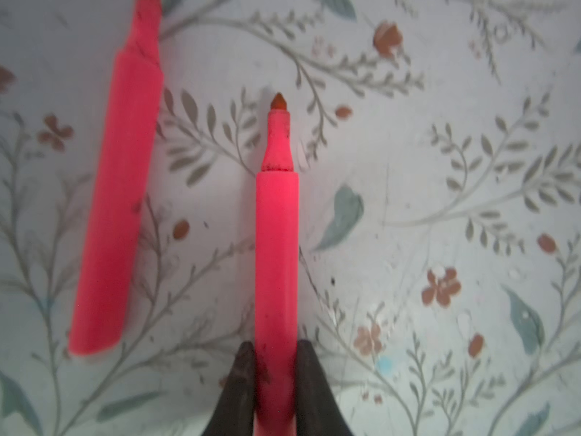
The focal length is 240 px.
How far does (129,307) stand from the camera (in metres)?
0.09

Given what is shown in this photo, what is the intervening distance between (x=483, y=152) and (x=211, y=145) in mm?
108

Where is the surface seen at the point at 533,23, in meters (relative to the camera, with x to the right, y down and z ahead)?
(0.094, -0.071, 0.099)

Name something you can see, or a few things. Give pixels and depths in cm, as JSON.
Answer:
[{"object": "pinkish-red pen", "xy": [276, 241], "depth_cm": 8.5}]

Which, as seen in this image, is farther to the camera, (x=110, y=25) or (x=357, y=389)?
(x=357, y=389)

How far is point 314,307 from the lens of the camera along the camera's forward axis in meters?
0.10

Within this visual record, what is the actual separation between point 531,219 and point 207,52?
14.3cm

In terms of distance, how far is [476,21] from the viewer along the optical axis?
97 millimetres

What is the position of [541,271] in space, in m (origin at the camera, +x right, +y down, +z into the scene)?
(0.105, 0.021, 0.108)

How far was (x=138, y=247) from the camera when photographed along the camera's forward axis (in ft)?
0.30

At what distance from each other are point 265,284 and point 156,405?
0.07m

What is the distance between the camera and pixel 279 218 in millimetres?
85

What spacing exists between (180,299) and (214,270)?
0.02 m

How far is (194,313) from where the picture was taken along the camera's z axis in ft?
0.31

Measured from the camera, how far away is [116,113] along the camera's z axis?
0.247 feet

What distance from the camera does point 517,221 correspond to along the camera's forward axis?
0.345ft

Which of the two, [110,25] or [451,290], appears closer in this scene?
[110,25]
